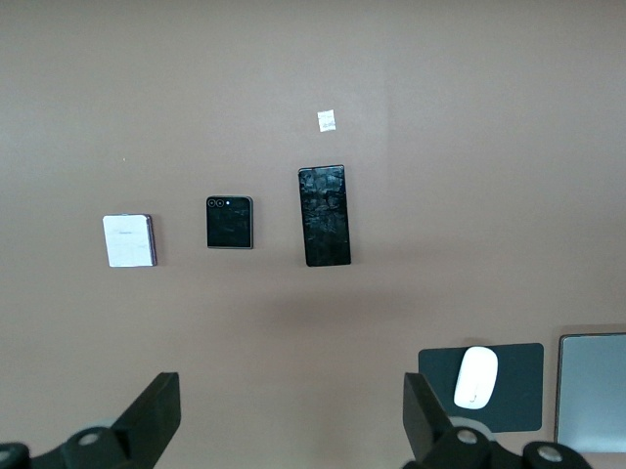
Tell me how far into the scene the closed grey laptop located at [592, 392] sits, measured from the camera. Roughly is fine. Maybe 0.63 m.
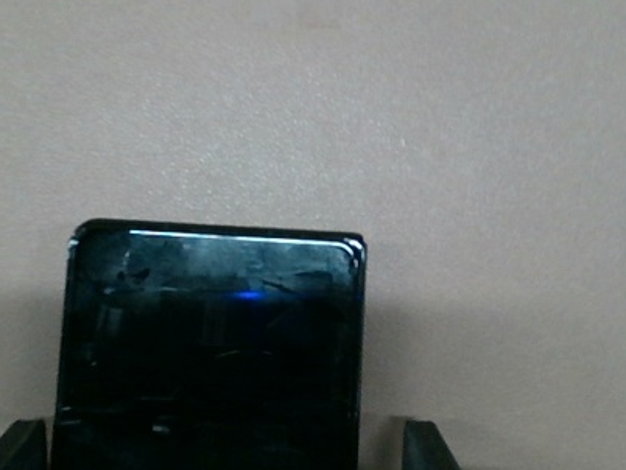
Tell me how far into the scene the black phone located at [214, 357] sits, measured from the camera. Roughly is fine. Maybe 0.13 m.
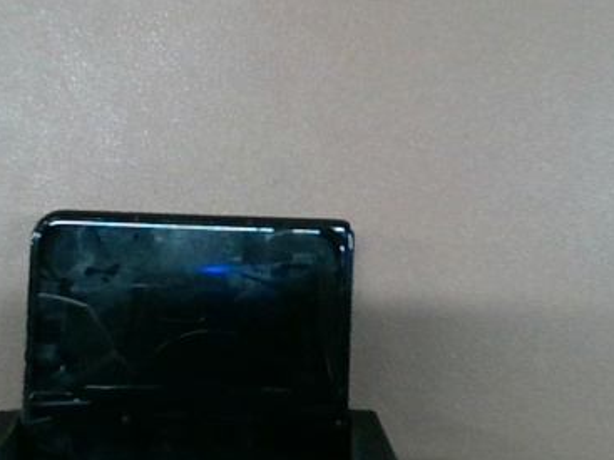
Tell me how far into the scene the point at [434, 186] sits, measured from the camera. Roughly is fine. Maybe 0.16 m.
